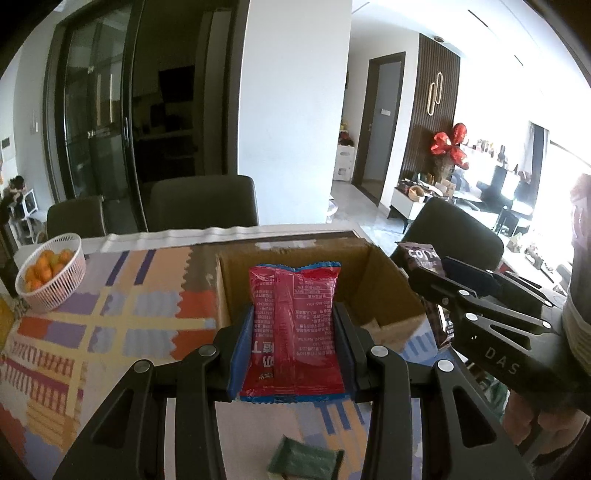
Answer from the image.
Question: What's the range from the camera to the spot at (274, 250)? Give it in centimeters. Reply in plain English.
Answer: The range from the camera to the spot at (274, 250) is 29.3 centimeters.

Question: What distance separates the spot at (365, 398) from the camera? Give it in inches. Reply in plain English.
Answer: From where the picture was taken, the spot at (365, 398) is about 2.5 inches away.

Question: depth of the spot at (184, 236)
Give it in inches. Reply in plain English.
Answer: The spot at (184, 236) is at a depth of 22.6 inches.

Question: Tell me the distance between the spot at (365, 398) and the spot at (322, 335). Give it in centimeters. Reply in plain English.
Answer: The spot at (365, 398) and the spot at (322, 335) sit about 4.6 centimeters from each other.

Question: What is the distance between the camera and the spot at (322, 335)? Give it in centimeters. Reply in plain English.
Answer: Measured from the camera, the spot at (322, 335) is 10.6 centimeters away.

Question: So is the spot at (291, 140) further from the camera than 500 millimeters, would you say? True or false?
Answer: True

